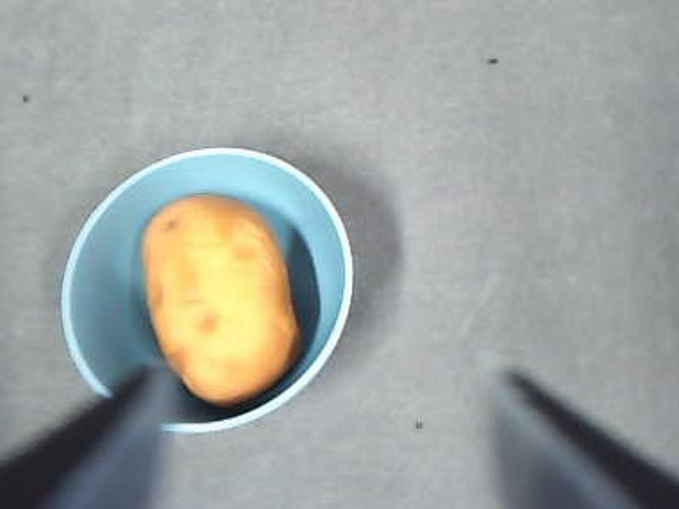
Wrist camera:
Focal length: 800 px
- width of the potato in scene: 5.8 centimetres.
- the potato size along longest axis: 8.9 centimetres.
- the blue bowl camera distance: 34.7 centimetres.
